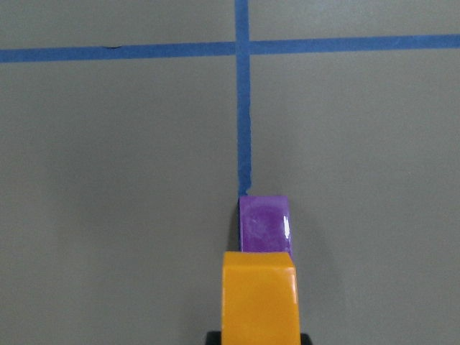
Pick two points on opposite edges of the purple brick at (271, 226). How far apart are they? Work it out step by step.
Real size ≈ 3.2 cm
Edge pixels: (238, 226), (290, 226)
Apparent size = 290 - 238 = 52 px
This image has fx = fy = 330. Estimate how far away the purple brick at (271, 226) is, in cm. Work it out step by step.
Depth = focal length · real size / apparent size = 330 · 3.2 / 52 = 20.3 cm
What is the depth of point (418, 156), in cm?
23.1
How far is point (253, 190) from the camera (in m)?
0.234
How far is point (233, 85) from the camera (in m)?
0.237
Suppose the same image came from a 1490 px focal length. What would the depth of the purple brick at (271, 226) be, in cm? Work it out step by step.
Depth = focal length · real size / apparent size = 1490 · 3.2 / 52 = 91.7 cm
